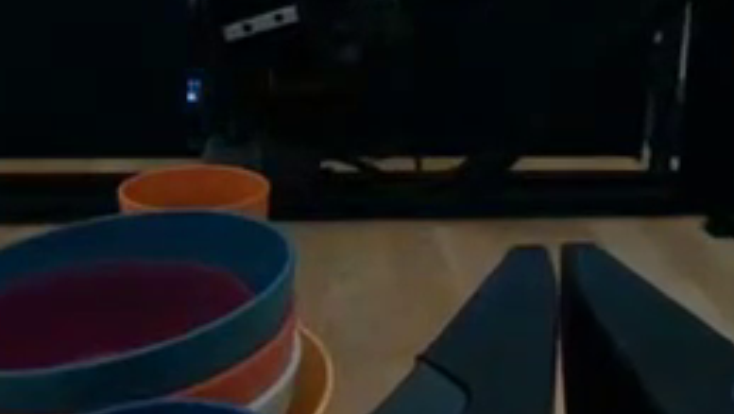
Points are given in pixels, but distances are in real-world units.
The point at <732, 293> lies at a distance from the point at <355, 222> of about 295 mm.
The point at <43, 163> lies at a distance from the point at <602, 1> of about 913 mm.
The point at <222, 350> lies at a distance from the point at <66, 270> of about 137 mm.
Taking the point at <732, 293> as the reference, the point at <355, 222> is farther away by 121 mm.
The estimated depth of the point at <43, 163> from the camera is 905 mm.
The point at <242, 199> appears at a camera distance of 492 mm.
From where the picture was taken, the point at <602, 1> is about 1436 mm away.
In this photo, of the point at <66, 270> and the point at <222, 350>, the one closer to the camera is the point at <222, 350>.
